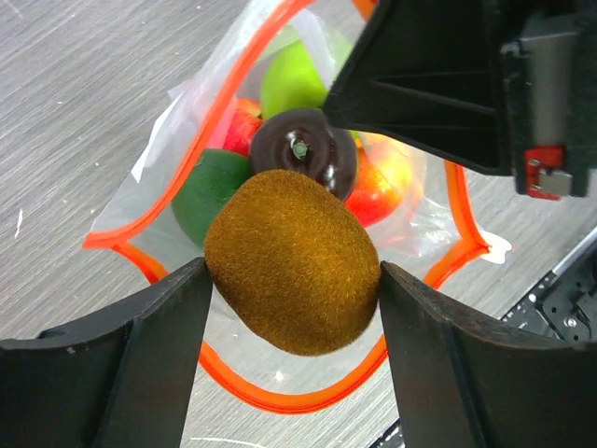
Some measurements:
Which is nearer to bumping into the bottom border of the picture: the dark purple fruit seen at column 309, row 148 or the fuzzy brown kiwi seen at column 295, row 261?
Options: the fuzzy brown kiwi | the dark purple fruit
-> the fuzzy brown kiwi
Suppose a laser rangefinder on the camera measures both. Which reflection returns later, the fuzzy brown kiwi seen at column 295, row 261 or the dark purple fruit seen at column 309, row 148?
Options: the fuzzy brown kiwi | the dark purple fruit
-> the dark purple fruit
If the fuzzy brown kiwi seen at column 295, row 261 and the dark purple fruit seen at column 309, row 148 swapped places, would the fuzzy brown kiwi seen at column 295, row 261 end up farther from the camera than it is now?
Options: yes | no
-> yes
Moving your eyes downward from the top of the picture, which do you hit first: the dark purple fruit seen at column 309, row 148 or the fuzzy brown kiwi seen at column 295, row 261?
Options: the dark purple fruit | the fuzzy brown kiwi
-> the dark purple fruit
